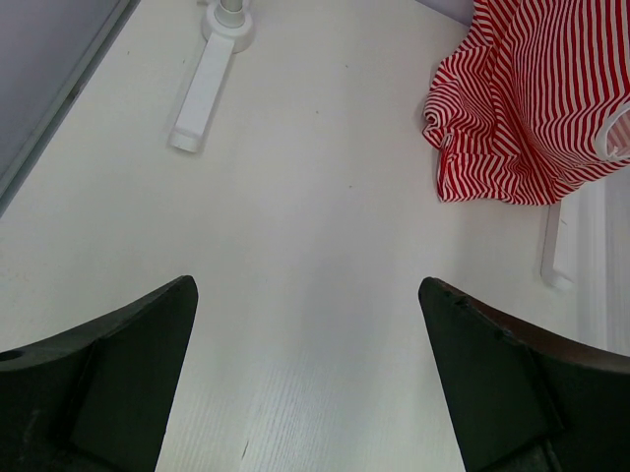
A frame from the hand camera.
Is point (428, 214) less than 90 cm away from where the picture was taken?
yes

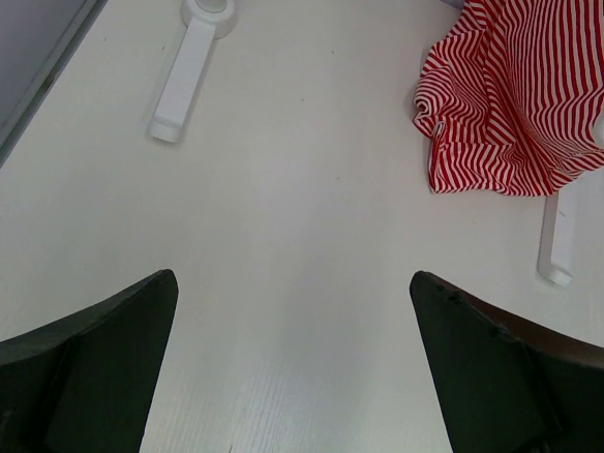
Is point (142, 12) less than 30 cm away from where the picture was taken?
no

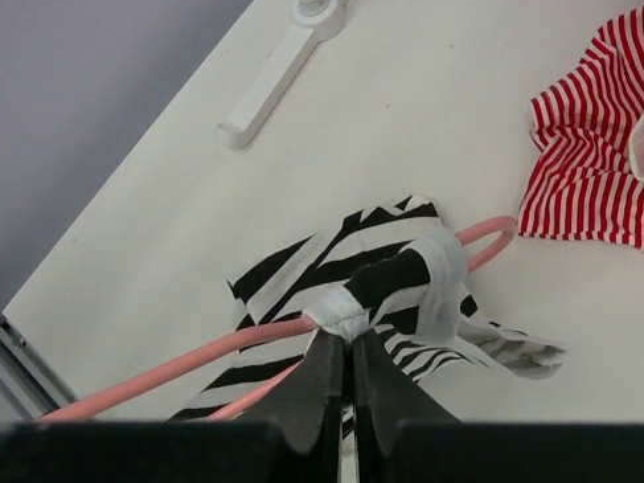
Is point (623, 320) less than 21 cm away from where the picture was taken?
no

